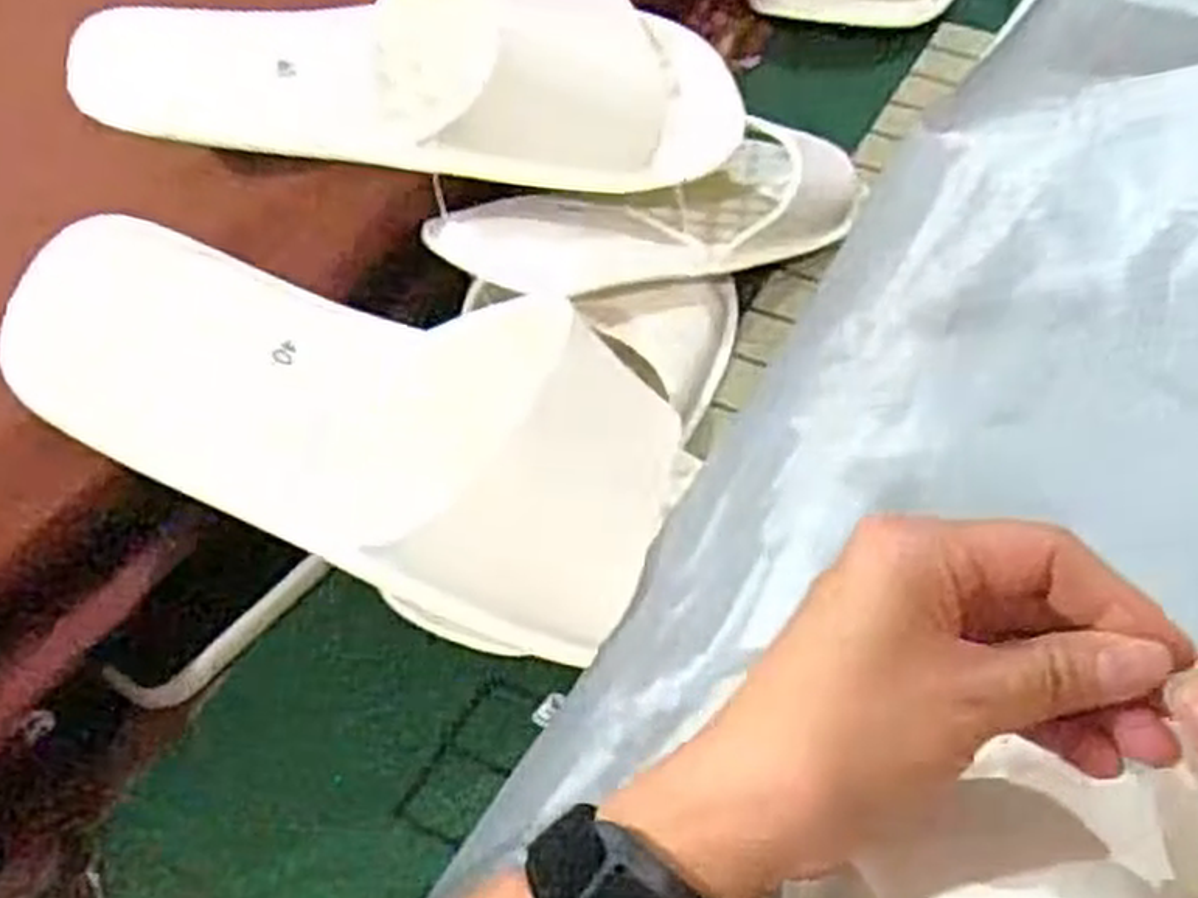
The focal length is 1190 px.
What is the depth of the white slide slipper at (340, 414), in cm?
37.7
